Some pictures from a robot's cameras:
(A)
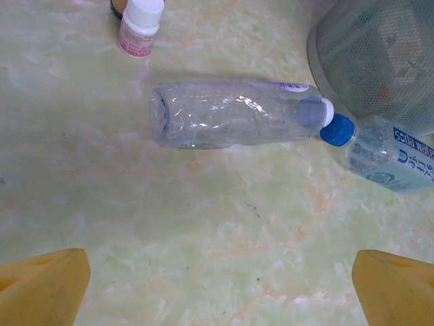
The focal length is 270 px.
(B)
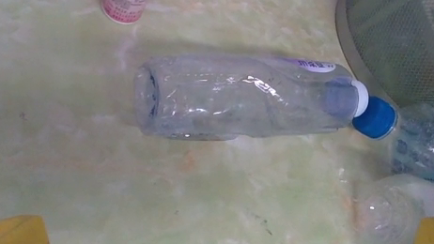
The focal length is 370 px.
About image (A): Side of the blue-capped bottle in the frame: right.
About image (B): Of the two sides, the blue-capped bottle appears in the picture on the right.
